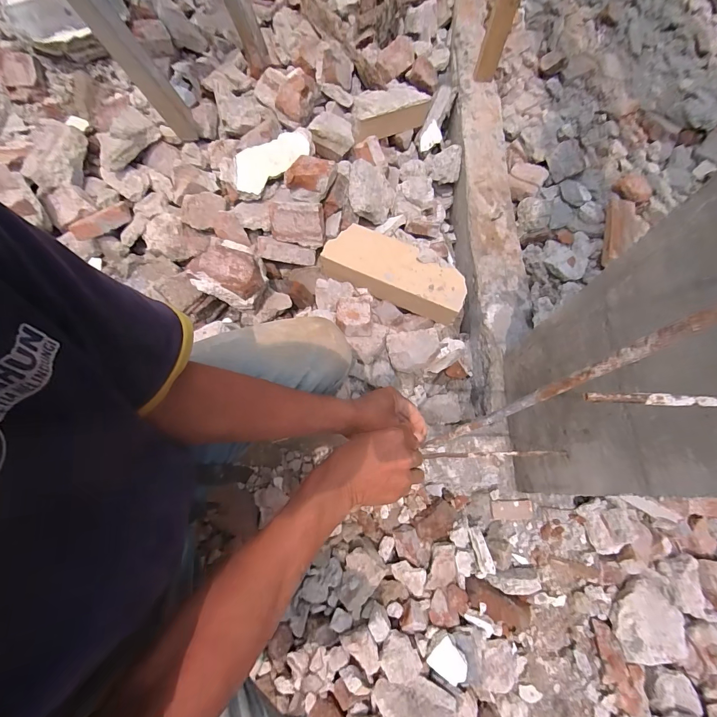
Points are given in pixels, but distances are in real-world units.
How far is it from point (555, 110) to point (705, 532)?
3.661ft

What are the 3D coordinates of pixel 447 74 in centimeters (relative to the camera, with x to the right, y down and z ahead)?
(29.0, -92.3, 115.7)

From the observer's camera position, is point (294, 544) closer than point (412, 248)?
Yes

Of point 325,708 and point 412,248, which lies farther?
point 412,248

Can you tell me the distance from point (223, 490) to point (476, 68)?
1295 mm

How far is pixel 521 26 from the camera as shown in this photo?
3.758 ft

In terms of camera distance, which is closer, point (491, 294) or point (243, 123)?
point (491, 294)

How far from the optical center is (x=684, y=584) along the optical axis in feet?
1.977

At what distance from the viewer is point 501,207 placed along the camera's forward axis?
36.32 inches

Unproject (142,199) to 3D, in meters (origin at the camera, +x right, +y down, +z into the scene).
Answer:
(-0.552, -0.405, 0.909)

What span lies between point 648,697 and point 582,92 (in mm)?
1447

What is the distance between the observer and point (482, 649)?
22.37 inches

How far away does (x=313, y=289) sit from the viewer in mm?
938

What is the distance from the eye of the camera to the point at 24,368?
0.159m

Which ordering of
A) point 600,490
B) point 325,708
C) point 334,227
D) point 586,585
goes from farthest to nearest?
1. point 334,227
2. point 586,585
3. point 325,708
4. point 600,490

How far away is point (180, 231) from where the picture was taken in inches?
34.79

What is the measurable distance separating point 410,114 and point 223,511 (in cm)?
114.7

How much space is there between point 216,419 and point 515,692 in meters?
0.645

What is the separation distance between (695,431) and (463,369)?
0.503 m

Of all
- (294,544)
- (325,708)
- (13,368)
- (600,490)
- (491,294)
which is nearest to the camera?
(13,368)

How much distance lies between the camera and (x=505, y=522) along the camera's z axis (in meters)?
0.657

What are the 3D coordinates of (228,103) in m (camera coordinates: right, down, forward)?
(-0.336, -0.658, 0.920)

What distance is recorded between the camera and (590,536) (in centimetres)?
62.5
